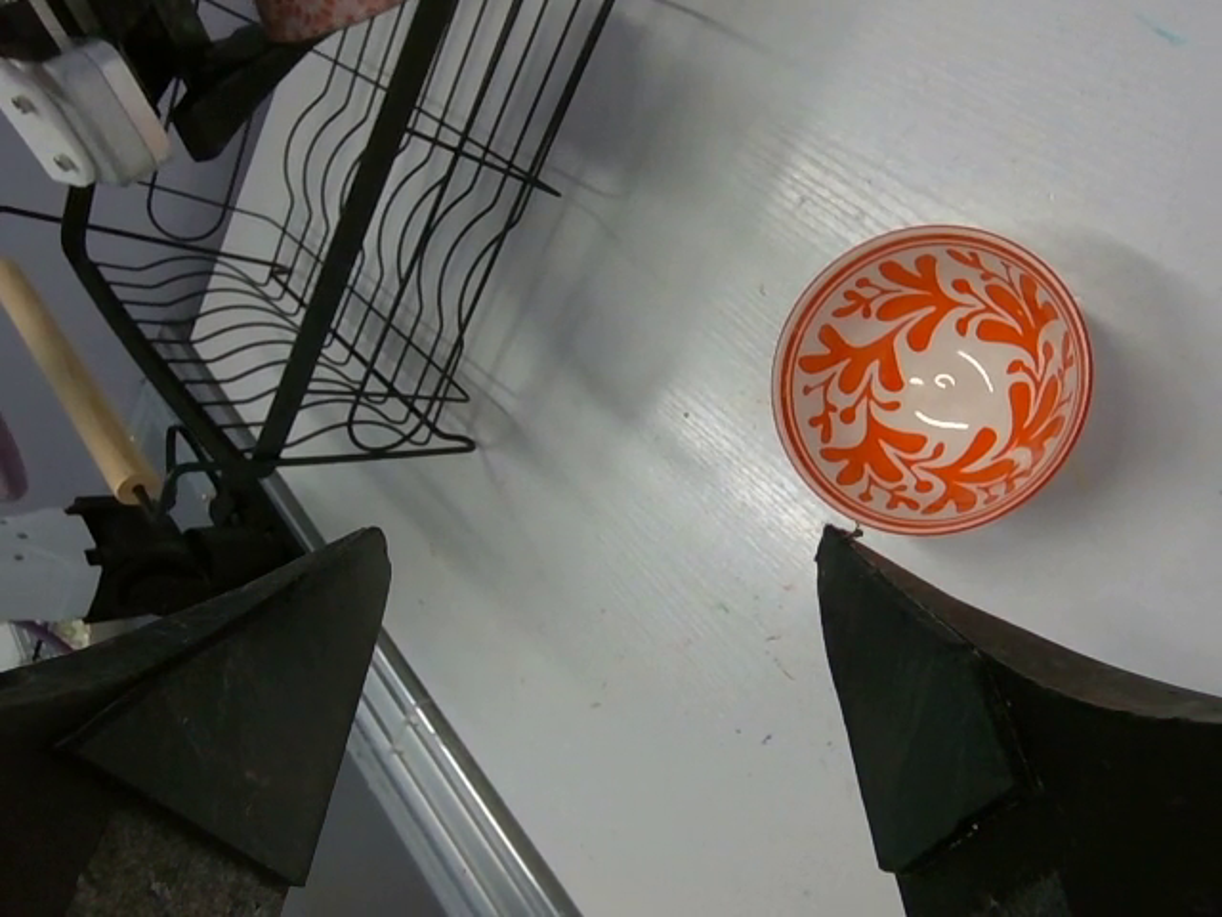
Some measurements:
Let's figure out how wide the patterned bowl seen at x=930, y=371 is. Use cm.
11.3 centimeters
